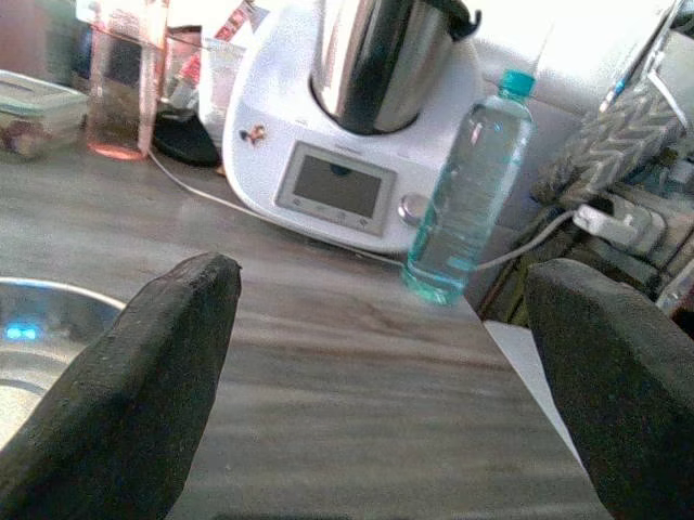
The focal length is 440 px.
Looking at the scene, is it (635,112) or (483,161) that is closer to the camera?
(483,161)

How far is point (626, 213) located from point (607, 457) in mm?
622

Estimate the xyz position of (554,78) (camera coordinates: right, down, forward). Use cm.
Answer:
(36.2, -29.9, 75.9)

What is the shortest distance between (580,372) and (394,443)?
19.3 centimetres

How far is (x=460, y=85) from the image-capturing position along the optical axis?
1.869 ft

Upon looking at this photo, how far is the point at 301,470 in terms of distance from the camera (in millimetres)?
214

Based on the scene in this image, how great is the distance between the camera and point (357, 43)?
48.4 cm

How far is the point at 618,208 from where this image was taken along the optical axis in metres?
0.606

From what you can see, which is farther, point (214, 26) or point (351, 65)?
point (214, 26)

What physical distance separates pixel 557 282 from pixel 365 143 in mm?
447

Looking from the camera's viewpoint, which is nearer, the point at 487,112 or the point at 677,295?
the point at 487,112

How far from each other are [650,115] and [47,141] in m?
0.746

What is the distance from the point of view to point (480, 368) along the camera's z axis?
0.361 metres

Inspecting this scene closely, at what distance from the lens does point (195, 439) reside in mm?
78

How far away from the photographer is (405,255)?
490 mm

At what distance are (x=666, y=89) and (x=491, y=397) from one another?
53.9 cm

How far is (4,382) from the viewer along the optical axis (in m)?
0.199

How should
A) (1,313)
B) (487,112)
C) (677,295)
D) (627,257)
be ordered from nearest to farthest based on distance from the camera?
(1,313) → (487,112) → (677,295) → (627,257)

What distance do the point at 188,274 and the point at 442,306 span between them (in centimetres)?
39.7

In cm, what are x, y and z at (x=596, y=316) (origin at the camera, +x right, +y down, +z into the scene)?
(4.3, 1.1, 7.4)

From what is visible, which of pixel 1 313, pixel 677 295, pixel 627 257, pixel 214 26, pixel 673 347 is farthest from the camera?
pixel 214 26

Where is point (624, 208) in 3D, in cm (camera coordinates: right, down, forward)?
(38.2, -5.8, 59.8)

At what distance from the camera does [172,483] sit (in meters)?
0.070
